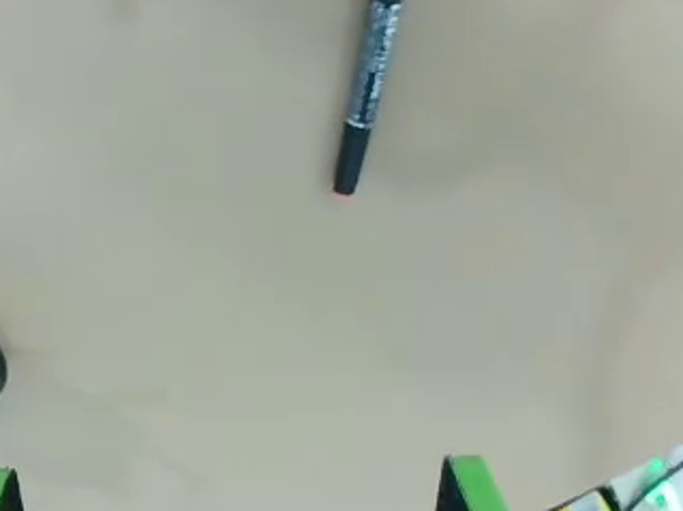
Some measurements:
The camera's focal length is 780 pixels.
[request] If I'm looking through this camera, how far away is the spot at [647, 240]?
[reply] Maybe 36.1 cm.
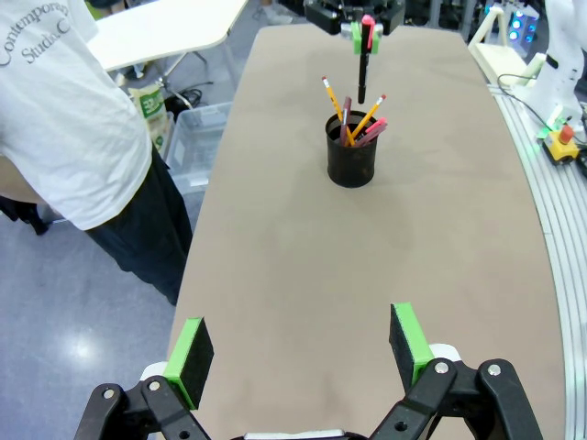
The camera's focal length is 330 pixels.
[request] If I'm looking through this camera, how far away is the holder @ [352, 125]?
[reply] Maybe 51.5 cm.
